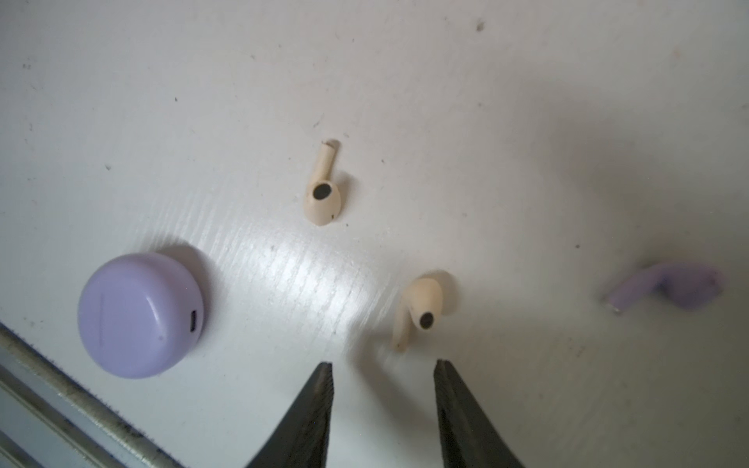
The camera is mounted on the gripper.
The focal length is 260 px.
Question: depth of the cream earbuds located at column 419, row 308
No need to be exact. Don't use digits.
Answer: Ten centimetres.

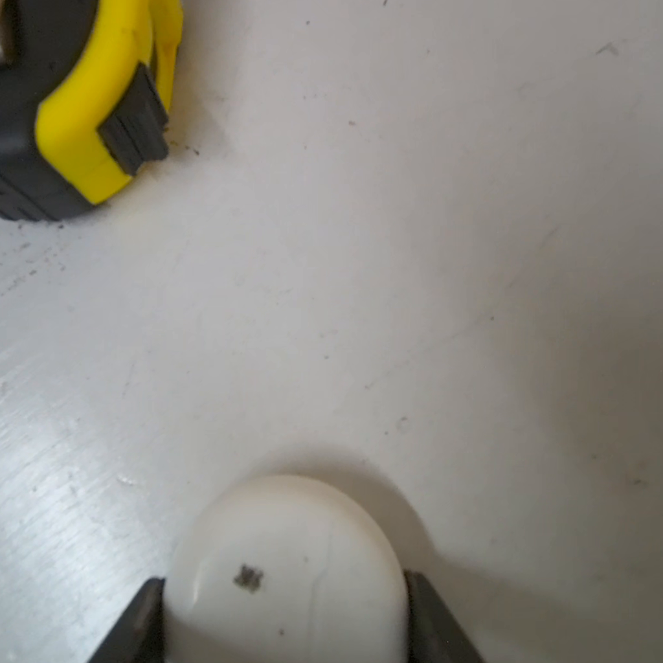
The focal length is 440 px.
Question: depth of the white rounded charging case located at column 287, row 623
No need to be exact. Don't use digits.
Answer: Eight centimetres.

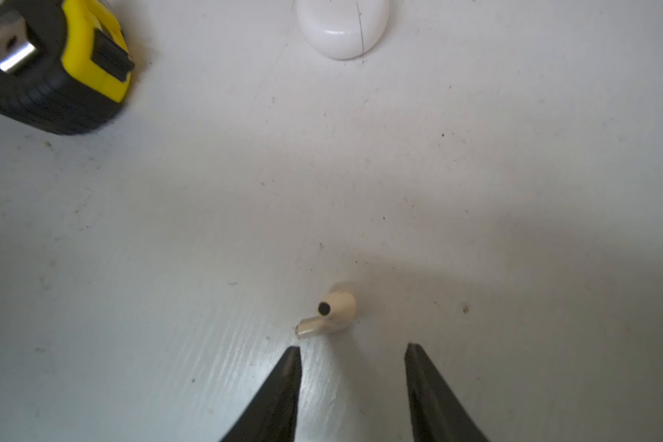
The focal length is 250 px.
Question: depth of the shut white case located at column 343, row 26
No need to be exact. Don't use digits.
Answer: Thirteen centimetres.

